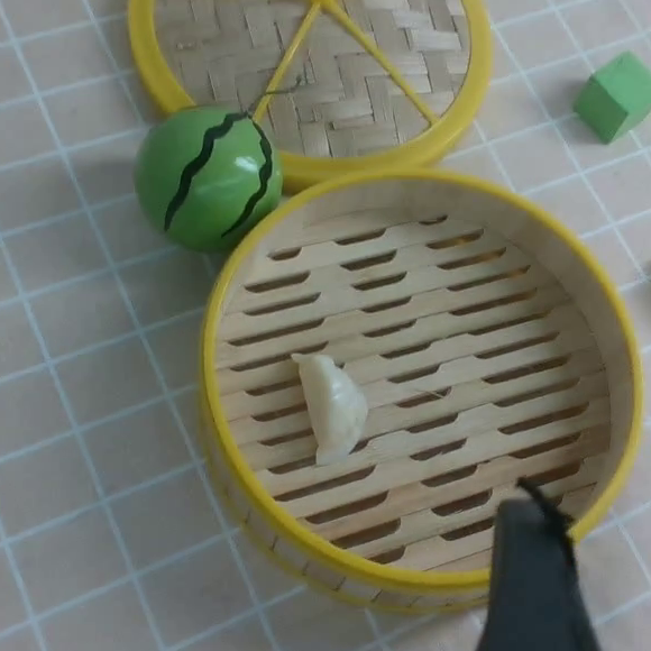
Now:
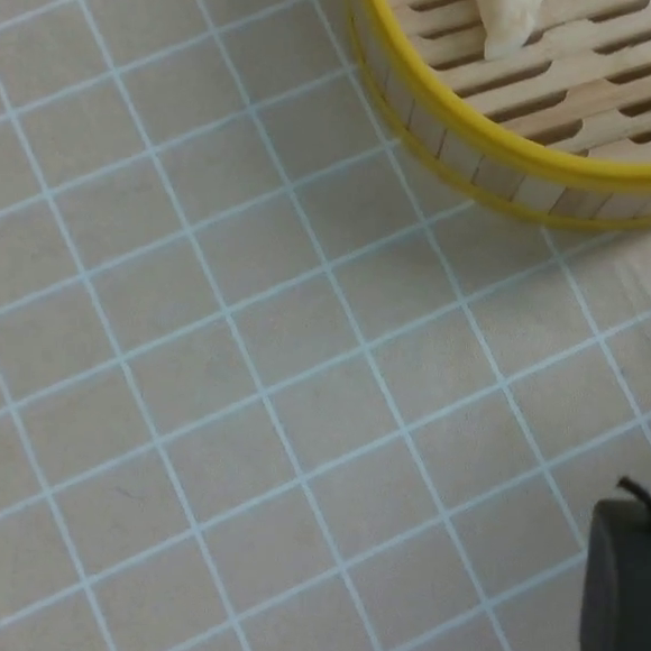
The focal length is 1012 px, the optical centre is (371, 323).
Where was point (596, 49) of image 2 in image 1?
[413, 456]
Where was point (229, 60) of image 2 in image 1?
[88, 454]
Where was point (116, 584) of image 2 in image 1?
out of view
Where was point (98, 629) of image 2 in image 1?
out of view
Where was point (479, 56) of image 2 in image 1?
[312, 461]
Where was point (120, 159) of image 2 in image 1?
out of view
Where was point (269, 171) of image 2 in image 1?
[117, 559]
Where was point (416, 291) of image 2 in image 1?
out of view
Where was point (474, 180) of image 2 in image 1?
[303, 572]
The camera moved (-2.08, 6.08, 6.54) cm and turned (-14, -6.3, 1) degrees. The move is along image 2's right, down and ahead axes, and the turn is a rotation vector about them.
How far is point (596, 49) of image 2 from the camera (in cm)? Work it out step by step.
Same point in image 1: (413, 456)
Lens distortion: small
Corrected for the turn = (413, 456) rotated by (14, 6.3, -1) degrees = (526, 206)
Shift in y = 206 - 49 = 157 px
Pixels from centre = 206 - 323 = -117 px
Depth = (focal length * move down - pixels from centre * move ahead) / shift = (1012 * 6.08 - (-117) * 6.54) / 157 = (6152.96 - (-765.18)) / 157 = 6918.14 / 157 = 44.1 cm
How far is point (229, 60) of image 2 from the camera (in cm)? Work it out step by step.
Same point in image 1: (88, 454)
Lens distortion: small
Corrected for the turn = (88, 454) rotated by (14, 6.3, -1) degrees = (206, 209)
Shift in y = 209 - 60 = 149 px
Pixels from centre = 209 - 323 = -114 px
Depth = (focal length * move down - pixels from centre * move ahead) / shift = (1012 * 6.08 - (-114) * 6.54) / 149 = (6152.96 - (-745.56)) / 149 = 6898.52 / 149 = 46.3 cm
